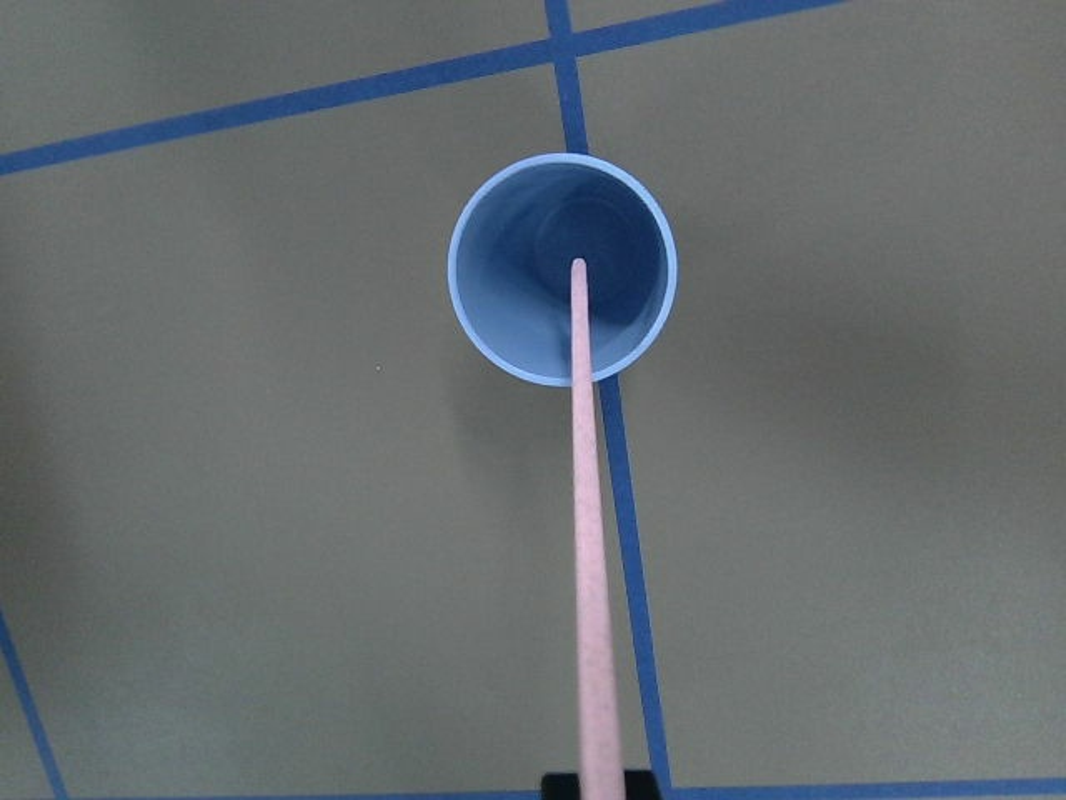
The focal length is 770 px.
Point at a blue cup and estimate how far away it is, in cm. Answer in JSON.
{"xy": [557, 209], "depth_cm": 35.6}
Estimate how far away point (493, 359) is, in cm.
27.4
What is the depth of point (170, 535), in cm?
44.5
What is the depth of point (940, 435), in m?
0.361
